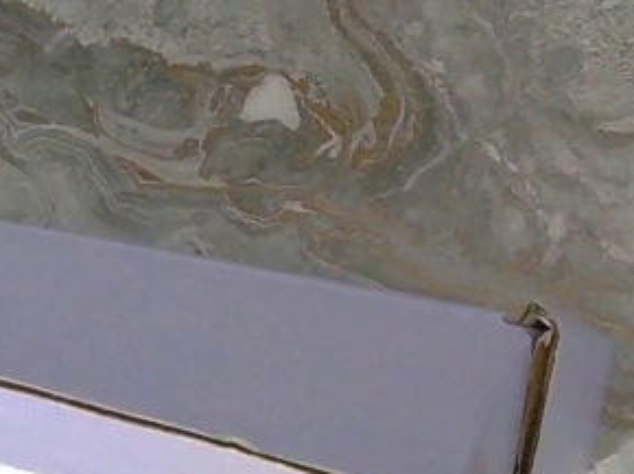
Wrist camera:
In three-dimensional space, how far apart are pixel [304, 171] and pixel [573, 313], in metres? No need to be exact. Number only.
0.10
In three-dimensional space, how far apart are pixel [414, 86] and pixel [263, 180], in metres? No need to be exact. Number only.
0.06
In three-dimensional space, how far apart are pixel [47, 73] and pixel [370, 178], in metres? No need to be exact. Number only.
0.13
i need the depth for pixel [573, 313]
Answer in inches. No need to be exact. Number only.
10
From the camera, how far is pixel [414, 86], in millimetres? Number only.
274
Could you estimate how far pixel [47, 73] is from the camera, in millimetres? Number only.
329
